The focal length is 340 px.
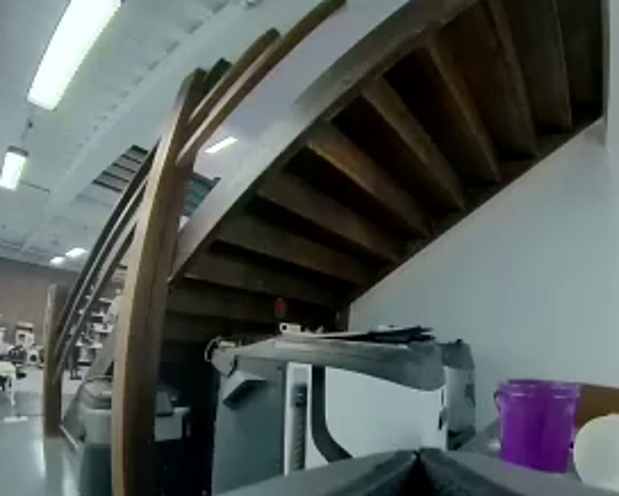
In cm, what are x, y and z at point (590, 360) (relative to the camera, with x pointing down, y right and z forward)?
(61.5, 152.2, 140.9)

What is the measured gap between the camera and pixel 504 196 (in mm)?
1863

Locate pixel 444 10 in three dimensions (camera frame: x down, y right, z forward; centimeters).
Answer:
(-80.2, 39.4, 97.0)

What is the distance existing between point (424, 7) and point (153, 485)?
2.186 metres

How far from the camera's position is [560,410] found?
45.9 centimetres

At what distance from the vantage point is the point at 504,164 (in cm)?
186.7

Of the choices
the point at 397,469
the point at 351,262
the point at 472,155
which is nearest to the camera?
the point at 397,469

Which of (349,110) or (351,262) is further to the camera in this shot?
(351,262)

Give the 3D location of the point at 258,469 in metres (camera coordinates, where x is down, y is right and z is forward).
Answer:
(0.604, -0.171, 0.864)

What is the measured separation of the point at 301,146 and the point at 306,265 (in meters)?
0.784

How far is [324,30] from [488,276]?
1.560m

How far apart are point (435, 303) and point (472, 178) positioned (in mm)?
811

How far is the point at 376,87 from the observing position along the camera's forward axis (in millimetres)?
1218

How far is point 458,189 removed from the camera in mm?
1874

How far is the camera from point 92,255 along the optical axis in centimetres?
231.9

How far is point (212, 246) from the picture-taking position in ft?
5.595

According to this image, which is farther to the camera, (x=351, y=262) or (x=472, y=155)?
(x=351, y=262)

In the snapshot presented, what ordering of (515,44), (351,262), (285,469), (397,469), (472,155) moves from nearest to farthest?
(397,469)
(285,469)
(515,44)
(472,155)
(351,262)

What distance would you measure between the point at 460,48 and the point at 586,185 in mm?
1176

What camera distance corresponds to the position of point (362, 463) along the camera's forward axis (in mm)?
97

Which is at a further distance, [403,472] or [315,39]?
[315,39]

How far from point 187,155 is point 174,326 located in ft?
2.877

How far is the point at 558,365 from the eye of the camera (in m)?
1.504
